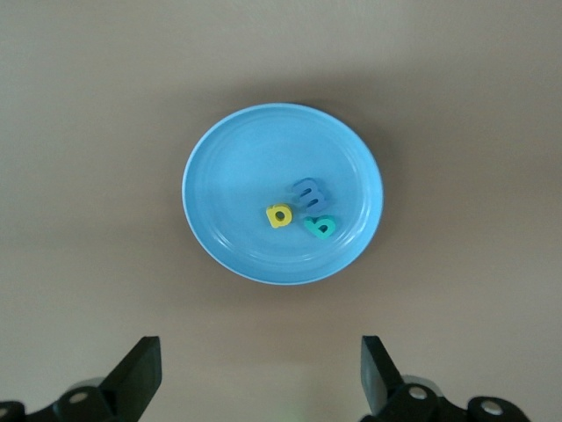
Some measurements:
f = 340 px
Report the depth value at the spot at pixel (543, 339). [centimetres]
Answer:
43.1 cm
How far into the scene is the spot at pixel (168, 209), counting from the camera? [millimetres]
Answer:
371 mm
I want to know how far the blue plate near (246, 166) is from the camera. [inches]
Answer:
13.3 in
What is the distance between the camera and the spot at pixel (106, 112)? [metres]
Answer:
0.326 m
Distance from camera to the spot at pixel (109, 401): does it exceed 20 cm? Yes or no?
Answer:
No
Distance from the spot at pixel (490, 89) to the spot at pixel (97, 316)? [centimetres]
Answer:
52.0 cm
